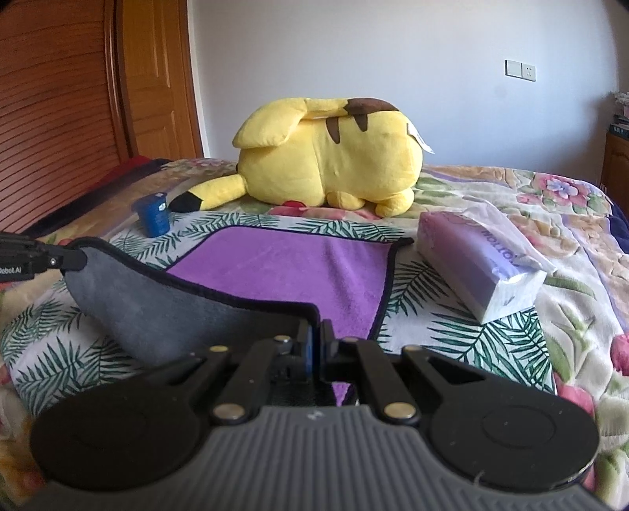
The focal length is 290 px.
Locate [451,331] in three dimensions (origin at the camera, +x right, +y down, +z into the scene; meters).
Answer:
(0.125, 0.068, 0.243)

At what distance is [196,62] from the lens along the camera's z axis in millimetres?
1464

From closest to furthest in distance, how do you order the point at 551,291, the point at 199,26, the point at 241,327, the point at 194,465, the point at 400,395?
the point at 194,465, the point at 400,395, the point at 241,327, the point at 551,291, the point at 199,26

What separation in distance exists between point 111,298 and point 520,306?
1.240 ft

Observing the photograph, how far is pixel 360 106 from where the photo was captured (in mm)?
484

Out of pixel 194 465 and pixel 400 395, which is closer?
pixel 194 465

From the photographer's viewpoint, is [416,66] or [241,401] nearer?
[241,401]

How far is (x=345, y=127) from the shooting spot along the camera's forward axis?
50.1 cm

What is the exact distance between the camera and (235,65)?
4.664 ft

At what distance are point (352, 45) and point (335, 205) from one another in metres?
1.170

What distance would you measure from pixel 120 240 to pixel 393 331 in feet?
1.589

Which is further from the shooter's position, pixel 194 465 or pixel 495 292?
pixel 495 292

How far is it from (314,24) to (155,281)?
62.52 inches

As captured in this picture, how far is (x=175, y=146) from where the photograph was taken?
1545mm

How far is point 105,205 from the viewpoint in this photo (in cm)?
59.8

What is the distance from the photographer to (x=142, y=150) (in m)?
1.302

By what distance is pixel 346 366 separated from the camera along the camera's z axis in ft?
0.297

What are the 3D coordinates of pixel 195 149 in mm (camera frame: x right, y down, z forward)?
(-798, -712, 1701)

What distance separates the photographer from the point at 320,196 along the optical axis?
547 mm

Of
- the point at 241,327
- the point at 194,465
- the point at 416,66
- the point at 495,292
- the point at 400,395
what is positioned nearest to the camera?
the point at 194,465

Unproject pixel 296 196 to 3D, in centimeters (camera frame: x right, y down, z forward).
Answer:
(-3.9, -11.6, 54.4)

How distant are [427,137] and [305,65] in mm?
750

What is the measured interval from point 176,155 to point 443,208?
5.314ft
